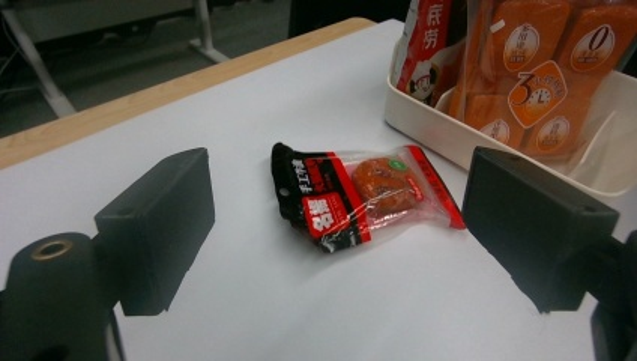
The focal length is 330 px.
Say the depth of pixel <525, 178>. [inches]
Approximately 3.0 inches.
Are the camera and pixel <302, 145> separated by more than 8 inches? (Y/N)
Y.
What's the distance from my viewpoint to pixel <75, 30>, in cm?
136.9 centimeters, roughly.
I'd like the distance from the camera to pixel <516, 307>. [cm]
That's 23.1 centimeters.
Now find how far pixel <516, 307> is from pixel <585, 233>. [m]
Somewhere around 0.204 meters.
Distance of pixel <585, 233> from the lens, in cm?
Close to 6.5 centimeters.
